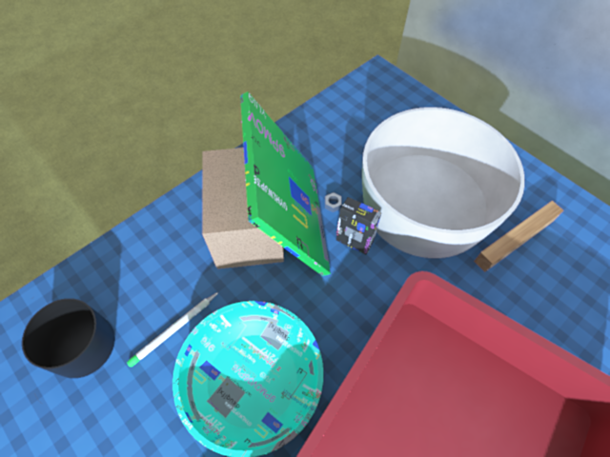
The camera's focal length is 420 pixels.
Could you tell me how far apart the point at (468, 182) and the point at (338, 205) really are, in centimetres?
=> 17 centimetres
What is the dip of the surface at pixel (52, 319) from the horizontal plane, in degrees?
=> 89 degrees
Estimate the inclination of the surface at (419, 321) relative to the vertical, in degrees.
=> 90 degrees
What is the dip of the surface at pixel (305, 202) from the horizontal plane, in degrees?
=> 63 degrees
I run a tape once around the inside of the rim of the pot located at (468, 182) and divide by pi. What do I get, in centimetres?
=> 16 centimetres
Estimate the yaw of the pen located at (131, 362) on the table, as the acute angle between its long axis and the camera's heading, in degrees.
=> 46 degrees
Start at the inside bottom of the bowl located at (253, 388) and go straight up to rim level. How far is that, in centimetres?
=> 3 centimetres
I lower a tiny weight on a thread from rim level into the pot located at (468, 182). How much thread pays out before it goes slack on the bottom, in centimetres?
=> 7 centimetres
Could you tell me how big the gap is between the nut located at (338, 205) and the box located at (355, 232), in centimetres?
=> 3 centimetres
